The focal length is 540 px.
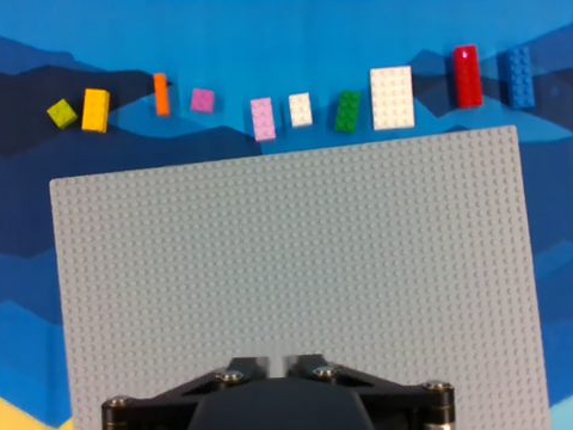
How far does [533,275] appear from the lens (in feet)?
1.185

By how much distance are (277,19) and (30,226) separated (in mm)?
223

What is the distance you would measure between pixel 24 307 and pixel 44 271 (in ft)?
0.095

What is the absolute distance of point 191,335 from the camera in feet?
1.212

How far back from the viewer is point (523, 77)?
36.3cm

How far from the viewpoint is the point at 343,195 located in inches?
14.40

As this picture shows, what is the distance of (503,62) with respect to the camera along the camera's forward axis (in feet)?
1.200

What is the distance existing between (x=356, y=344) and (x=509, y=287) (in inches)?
4.27

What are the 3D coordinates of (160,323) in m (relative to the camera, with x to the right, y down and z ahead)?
(-0.087, 0.075, 0.371)

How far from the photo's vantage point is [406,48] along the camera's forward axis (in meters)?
0.369

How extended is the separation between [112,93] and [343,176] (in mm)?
170

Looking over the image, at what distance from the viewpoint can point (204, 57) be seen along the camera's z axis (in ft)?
1.227

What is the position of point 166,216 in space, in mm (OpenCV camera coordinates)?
(-83, 1, 372)

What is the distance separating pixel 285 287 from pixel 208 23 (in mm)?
189

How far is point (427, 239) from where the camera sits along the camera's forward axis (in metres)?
0.361

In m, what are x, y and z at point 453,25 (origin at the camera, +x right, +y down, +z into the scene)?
(0.112, -0.128, 0.368)

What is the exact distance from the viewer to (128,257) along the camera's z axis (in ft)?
1.223

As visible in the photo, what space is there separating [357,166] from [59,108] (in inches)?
8.23
